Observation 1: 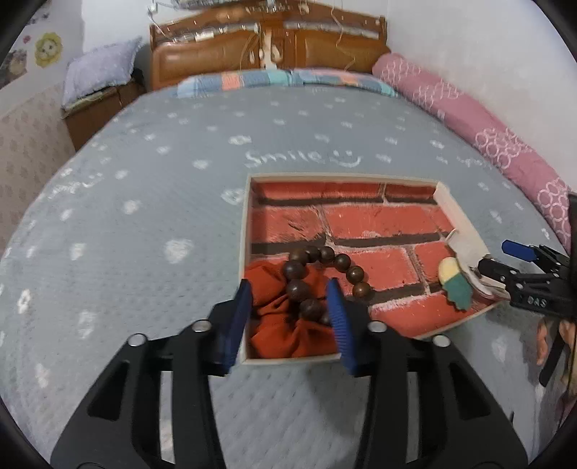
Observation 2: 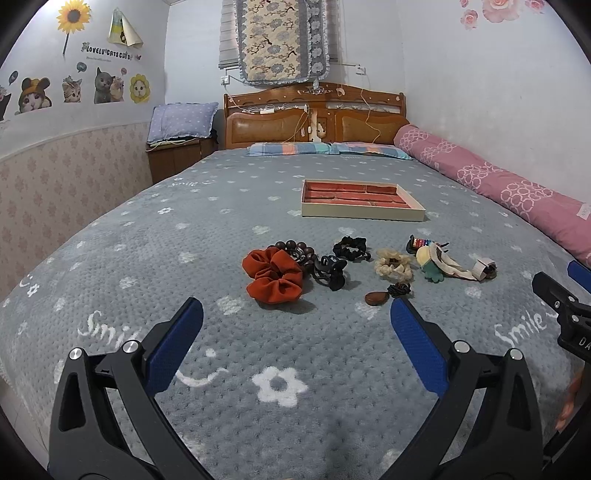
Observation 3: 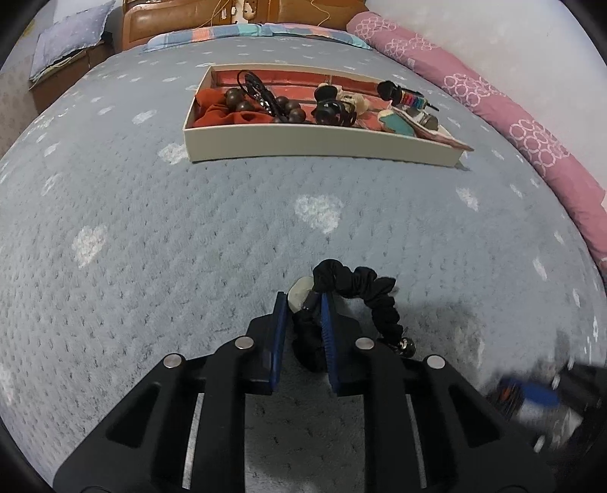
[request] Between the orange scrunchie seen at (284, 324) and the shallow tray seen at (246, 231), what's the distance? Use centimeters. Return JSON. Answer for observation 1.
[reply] {"answer_cm": 11.1}
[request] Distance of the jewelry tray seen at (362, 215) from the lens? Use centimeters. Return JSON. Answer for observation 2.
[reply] {"answer_cm": 54.9}
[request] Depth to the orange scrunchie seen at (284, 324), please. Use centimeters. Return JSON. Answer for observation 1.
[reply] {"answer_cm": 16.5}
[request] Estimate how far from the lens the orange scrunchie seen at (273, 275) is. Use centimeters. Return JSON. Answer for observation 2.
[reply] {"answer_cm": 32.0}
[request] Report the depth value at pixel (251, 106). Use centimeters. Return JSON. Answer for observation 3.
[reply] {"answer_cm": 19.4}
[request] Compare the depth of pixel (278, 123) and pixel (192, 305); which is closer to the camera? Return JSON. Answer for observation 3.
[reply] {"answer": "pixel (192, 305)"}
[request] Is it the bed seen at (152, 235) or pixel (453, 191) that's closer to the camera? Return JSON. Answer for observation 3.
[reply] {"answer": "bed seen at (152, 235)"}
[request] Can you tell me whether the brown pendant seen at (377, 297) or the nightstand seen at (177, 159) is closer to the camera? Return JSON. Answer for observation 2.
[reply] {"answer": "brown pendant"}
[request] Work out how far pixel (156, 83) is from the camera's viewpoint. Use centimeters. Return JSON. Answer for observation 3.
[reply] {"answer_cm": 33.1}
